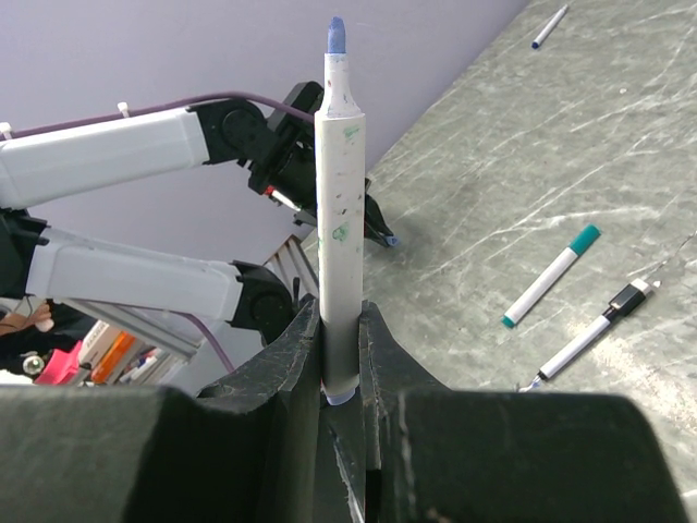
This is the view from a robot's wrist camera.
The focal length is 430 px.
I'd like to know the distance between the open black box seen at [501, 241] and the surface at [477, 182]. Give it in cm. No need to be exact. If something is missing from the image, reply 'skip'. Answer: skip
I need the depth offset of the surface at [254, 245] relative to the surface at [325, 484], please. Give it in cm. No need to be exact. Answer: Around 37 cm.
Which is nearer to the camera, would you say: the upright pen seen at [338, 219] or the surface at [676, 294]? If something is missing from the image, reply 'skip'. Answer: The upright pen seen at [338, 219].
